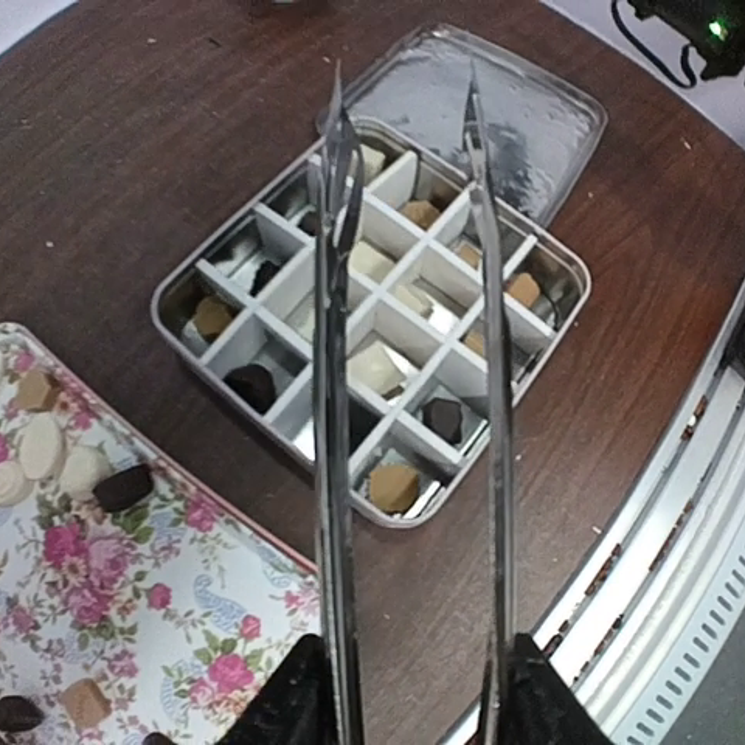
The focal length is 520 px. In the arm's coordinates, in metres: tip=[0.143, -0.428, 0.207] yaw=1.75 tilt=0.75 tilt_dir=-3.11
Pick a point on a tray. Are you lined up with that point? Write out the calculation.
Tray: at (169, 601)
Spot straight below the gripper: (367, 590)
Offset right in the picture ≈ -0.111 m
Offset up in the picture ≈ -0.012 m
Picture right, in the arm's axes = (cos(yaw), sin(yaw)) = (cos(1.75), sin(1.75)) = (-0.178, 0.984)
Picture up, in the arm's axes = (-sin(yaw), cos(yaw)) = (-0.984, -0.178)
Move = offset right * picture right + offset up * picture up = -0.111 * (-0.178, 0.984) + (-0.012) * (-0.984, -0.178) = (0.032, -0.107) m
New position = tip + move = (0.143, -0.428) + (0.032, -0.107) = (0.175, -0.535) m
Length of the move = sqrt(0.032^2 + (-0.107)^2) = 0.112 m
Lined up (within 0.02 m)? 0.112 >= 0.02, so no
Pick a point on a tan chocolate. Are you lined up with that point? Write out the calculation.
Tan chocolate: at (87, 706)
Spot straight below the gripper: (367, 590)
Offset right in the picture ≈ -0.161 m
Offset up in the picture ≈ -0.083 m
Picture right, in the arm's axes = (cos(yaw), sin(yaw)) = (cos(1.75), sin(1.75)) = (-0.178, 0.984)
Picture up, in the arm's axes = (-sin(yaw), cos(yaw)) = (-0.984, -0.178)
Move = offset right * picture right + offset up * picture up = -0.161 * (-0.178, 0.984) + (-0.083) * (-0.984, -0.178) = (0.110, -0.144) m
New position = tip + move = (0.143, -0.428) + (0.110, -0.144) = (0.253, -0.572) m
Length of the move = sqrt(0.110^2 + (-0.144)^2) = 0.181 m
Lined up (within 0.02 m)? 0.181 >= 0.02, so no
